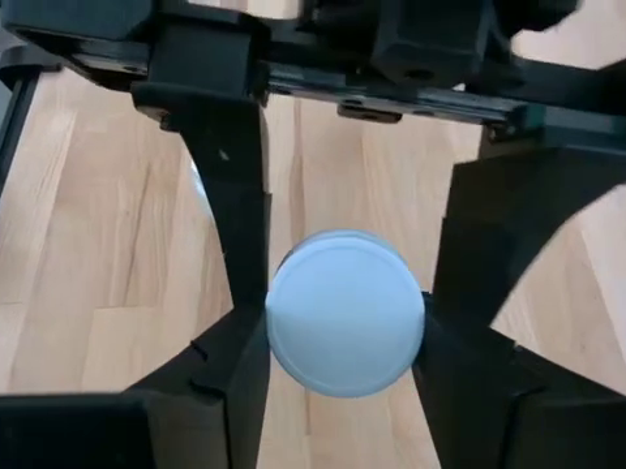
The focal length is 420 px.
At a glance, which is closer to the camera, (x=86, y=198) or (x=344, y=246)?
(x=344, y=246)

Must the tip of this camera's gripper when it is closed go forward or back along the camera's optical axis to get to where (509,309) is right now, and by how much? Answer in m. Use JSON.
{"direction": "forward", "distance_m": 0.156}

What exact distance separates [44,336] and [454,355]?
0.273 metres

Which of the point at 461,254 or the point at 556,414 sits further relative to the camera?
the point at 461,254

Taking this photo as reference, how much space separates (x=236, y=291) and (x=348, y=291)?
34mm

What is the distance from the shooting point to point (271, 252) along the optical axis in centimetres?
28.4

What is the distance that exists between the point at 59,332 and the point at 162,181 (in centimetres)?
12.4

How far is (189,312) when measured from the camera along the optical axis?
0.875ft

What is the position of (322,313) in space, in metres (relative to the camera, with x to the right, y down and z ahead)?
(0.002, 0.016, 0.088)

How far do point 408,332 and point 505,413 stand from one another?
0.093 ft

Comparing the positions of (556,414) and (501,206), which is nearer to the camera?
(556,414)

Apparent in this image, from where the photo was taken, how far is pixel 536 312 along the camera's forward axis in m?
0.264

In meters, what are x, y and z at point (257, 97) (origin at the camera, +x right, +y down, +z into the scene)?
(-0.013, -0.033, 0.100)

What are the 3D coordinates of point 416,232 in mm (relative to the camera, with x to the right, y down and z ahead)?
(70, -1, 289)

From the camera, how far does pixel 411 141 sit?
321 millimetres

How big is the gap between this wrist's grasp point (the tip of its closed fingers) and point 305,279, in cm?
2.4

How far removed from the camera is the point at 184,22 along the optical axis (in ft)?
0.291

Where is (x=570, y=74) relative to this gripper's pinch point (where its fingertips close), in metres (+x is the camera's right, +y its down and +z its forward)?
(0.060, -0.060, 0.001)

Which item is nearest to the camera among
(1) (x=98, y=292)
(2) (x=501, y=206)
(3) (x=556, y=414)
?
(3) (x=556, y=414)

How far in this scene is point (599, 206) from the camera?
29.5 cm

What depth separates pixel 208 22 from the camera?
0.089m

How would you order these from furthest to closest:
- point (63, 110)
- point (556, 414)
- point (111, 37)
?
point (63, 110) → point (111, 37) → point (556, 414)

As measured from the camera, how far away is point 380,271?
89 mm

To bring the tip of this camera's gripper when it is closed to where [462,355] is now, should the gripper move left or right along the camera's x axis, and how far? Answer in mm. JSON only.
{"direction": "right", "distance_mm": 20}

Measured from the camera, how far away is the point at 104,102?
34.5 centimetres

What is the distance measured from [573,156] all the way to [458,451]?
66mm

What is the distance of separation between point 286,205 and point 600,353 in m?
0.214
